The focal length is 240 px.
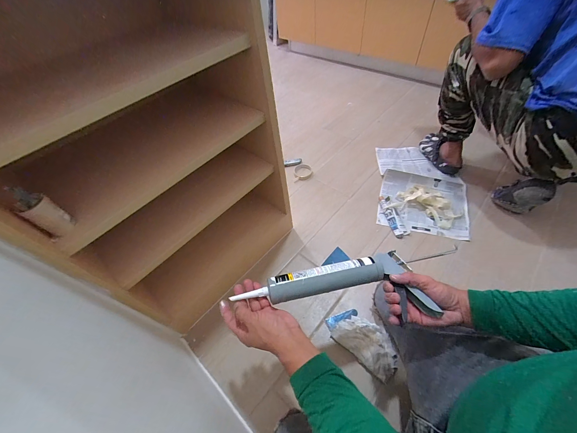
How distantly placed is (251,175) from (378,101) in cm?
116.3

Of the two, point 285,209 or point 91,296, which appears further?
point 285,209

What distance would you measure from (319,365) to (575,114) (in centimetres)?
82.0

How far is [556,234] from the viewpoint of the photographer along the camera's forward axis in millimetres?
833

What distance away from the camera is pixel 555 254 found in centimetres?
76.7

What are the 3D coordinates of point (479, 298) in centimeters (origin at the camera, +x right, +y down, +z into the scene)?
(33.4, 14.3, 42.7)

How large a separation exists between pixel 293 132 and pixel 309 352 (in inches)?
42.38

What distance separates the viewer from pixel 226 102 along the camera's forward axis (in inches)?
19.49

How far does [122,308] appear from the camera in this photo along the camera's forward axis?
0.495m

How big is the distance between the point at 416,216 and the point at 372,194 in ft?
0.596

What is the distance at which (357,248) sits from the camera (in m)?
0.855

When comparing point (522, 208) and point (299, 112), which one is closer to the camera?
point (522, 208)

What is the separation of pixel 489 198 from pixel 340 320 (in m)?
0.734

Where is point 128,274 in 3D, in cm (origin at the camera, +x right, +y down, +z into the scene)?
(-33.6, 12.1, 51.3)

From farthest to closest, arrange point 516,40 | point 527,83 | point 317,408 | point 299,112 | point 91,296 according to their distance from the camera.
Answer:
point 299,112
point 527,83
point 516,40
point 91,296
point 317,408

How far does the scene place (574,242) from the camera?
0.814m

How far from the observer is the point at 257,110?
0.548m

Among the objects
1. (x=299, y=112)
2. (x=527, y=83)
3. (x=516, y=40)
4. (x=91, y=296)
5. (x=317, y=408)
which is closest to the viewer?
(x=317, y=408)

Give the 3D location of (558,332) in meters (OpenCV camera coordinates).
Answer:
(0.395, 0.170, 0.357)

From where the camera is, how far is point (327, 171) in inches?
43.28

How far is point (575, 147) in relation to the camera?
61.1cm

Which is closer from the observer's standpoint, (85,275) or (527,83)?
(85,275)

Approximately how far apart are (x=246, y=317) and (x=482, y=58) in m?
0.856
